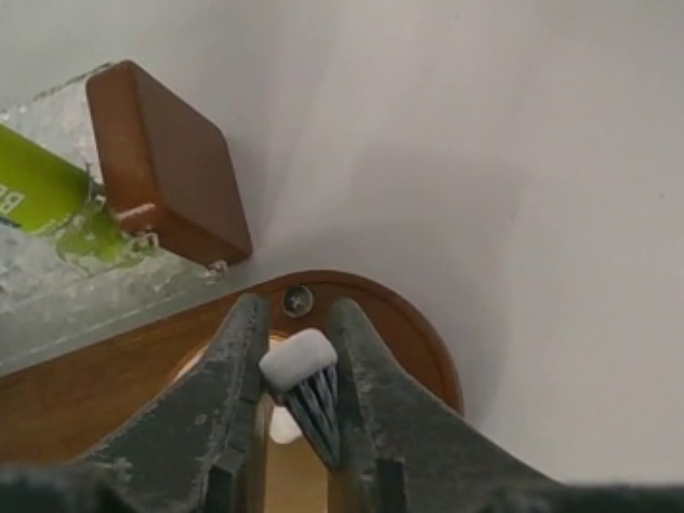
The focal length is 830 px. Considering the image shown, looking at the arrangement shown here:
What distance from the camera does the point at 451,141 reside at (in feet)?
1.050

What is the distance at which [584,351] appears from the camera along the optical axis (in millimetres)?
290

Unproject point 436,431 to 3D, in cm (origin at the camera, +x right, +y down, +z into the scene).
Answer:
(1.0, 1.8, 8.7)

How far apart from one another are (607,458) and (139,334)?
17.2 cm

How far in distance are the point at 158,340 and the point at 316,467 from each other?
0.345 feet

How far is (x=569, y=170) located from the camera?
0.304 meters

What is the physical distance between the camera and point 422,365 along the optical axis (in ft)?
0.917

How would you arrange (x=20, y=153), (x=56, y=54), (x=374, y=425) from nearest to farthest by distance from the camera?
(x=374, y=425), (x=20, y=153), (x=56, y=54)

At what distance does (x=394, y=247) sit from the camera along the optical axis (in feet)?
1.044

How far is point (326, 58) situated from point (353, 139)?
3.9 centimetres

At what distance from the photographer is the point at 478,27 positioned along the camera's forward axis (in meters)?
0.326

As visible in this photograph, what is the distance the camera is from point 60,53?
38.9 centimetres

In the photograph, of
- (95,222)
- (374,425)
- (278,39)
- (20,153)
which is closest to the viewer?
(374,425)

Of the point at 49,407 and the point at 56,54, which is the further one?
the point at 56,54

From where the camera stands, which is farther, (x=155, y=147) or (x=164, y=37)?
(x=164, y=37)

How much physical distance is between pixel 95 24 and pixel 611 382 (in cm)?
27.7

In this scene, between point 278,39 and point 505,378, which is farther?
point 278,39

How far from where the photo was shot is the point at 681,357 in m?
0.280

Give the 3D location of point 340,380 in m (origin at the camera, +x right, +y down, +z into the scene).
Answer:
(0.000, 0.016, 0.107)

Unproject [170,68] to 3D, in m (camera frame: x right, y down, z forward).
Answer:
(-0.077, -0.085, 0.367)

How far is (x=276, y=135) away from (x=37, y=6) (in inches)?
6.06

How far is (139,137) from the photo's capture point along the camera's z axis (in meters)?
0.270

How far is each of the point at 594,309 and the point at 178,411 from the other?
0.741ft
